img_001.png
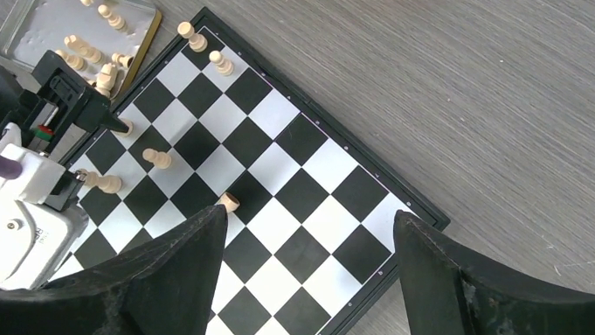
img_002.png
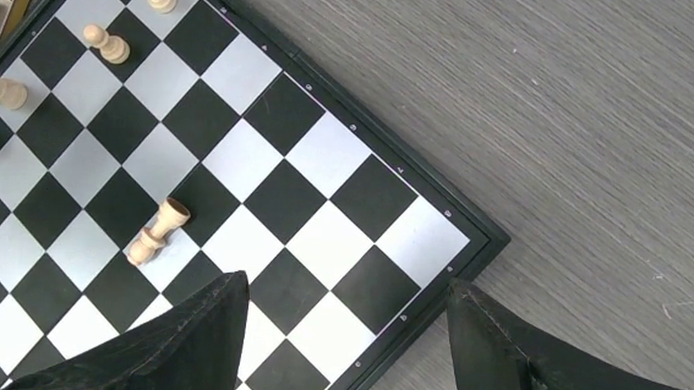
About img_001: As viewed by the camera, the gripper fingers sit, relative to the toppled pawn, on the right.
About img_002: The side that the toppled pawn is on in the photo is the left.
